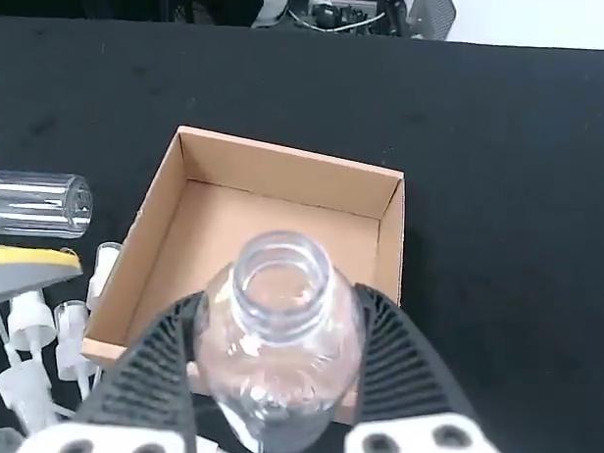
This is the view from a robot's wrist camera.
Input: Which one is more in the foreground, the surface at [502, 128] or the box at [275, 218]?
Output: The box at [275, 218]
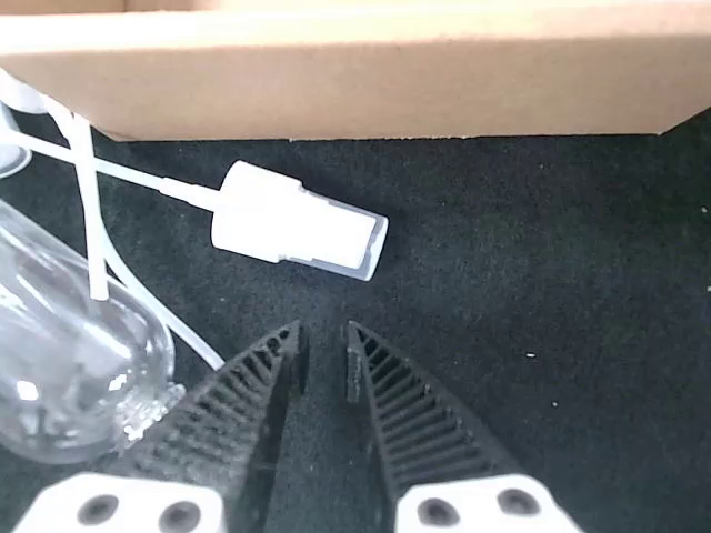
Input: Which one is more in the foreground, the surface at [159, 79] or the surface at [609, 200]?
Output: The surface at [159, 79]
